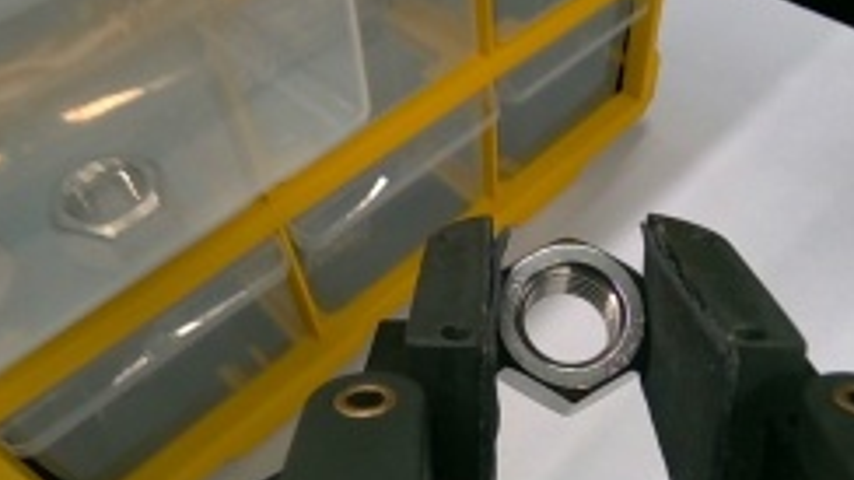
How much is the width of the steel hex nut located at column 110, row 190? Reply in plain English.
Measured across, the steel hex nut located at column 110, row 190 comes to 0.7 inches.
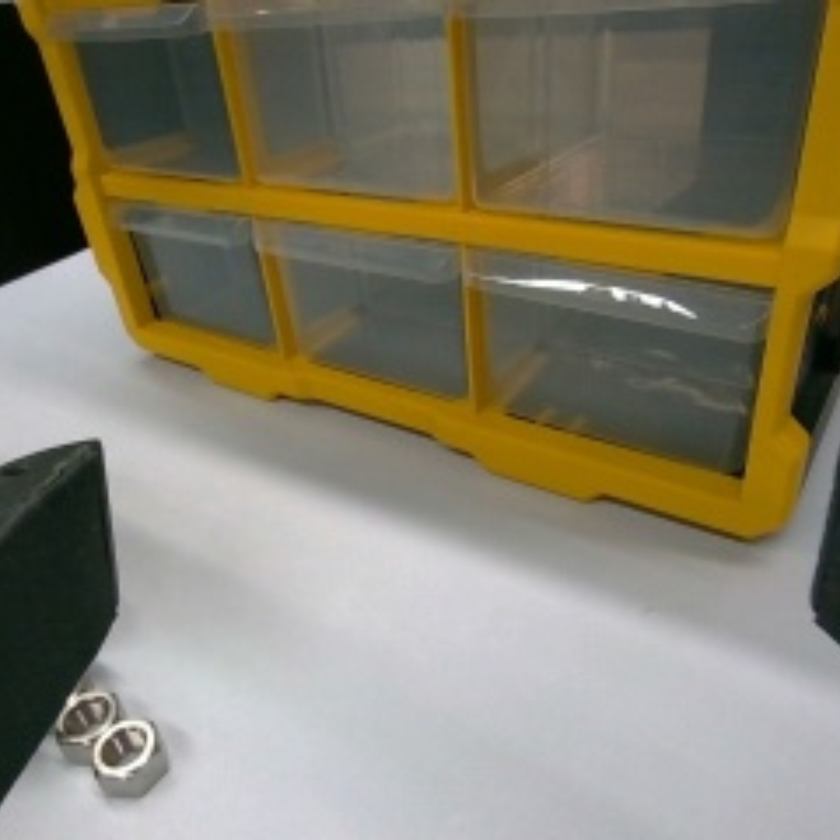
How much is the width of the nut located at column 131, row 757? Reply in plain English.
Measured across, the nut located at column 131, row 757 comes to 0.9 inches.
